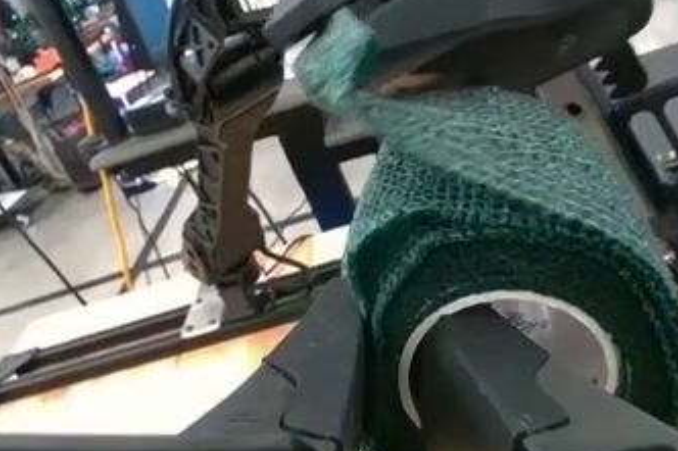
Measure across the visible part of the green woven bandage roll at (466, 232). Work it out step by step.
Actual size ≈ 4.2 cm
Endpoints: (346, 254), (629, 203)
Size in the image = √((629 - 346)² + (254 - 203)²) = 288 px
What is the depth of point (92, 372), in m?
0.81
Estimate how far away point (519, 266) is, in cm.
8.6
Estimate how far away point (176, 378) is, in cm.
74.8
